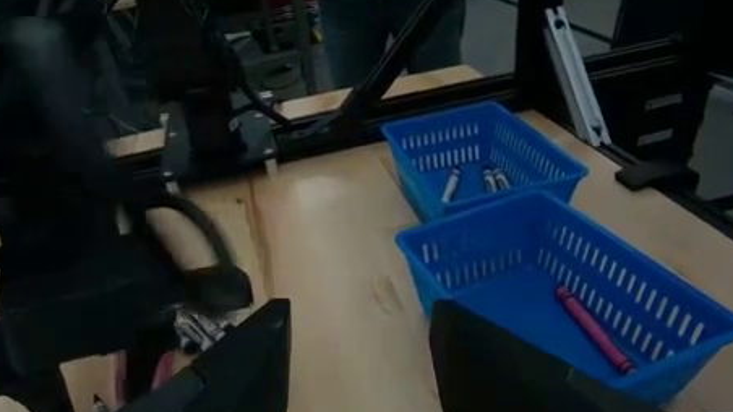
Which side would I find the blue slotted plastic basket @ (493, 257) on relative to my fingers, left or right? right
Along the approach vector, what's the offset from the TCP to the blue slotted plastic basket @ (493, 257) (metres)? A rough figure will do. 0.24 m
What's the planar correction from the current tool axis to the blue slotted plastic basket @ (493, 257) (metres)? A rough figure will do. right: 0.11 m and down: 0.09 m
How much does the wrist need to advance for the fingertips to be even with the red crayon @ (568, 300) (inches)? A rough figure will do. 8 in
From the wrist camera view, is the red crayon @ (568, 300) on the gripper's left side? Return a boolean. false
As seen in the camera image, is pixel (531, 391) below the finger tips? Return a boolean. true
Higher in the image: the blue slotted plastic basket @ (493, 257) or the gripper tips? the blue slotted plastic basket @ (493, 257)
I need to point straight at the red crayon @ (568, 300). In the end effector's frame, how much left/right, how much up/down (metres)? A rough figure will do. right: 0.15 m and down: 0.10 m
